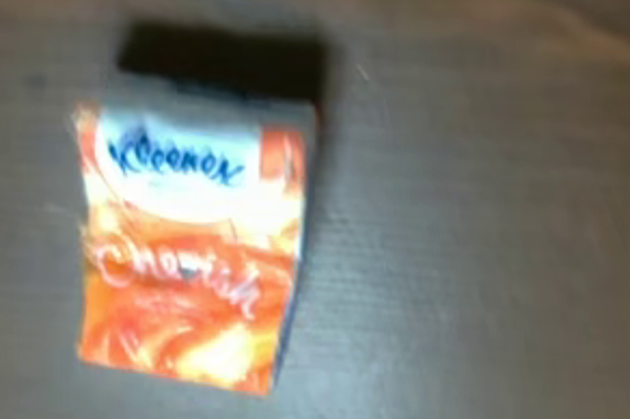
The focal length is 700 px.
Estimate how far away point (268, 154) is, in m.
0.15
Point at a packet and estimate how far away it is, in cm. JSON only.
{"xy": [193, 156], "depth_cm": 15.3}
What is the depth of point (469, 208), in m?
0.19
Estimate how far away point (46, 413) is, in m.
0.23
